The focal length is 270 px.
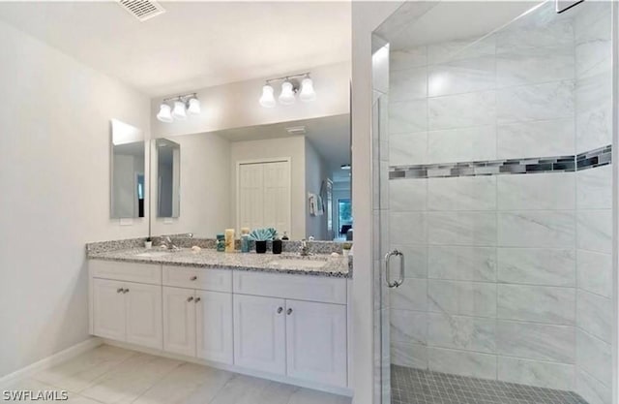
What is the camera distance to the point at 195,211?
2.70 m

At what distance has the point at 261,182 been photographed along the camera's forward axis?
2.47 m

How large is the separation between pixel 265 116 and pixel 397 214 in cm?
144

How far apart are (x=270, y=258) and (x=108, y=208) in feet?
5.34

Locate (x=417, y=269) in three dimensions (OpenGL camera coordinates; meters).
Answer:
(0.80, -0.50, -2.01)

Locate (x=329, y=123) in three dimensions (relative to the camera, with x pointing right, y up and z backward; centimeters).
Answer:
(17, 66, -230)

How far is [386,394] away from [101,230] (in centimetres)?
260

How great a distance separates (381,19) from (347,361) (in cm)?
183

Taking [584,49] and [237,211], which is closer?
[584,49]

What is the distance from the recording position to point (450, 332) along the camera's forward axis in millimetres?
1938

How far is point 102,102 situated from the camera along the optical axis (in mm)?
2445

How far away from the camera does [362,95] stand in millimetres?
1428

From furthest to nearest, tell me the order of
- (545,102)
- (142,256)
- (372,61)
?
(142,256) > (545,102) > (372,61)

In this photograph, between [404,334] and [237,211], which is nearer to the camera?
[404,334]

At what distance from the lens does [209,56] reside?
2.19 meters

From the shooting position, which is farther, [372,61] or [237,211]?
[237,211]

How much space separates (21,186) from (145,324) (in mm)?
1288

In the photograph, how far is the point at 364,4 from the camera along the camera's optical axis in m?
1.38

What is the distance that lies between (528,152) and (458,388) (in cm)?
159

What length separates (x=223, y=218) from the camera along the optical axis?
2568 millimetres

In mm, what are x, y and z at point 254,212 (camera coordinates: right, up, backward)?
(-499, -97, -2480)

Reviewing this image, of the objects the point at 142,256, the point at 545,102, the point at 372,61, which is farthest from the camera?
the point at 142,256

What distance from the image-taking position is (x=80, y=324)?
2.27m
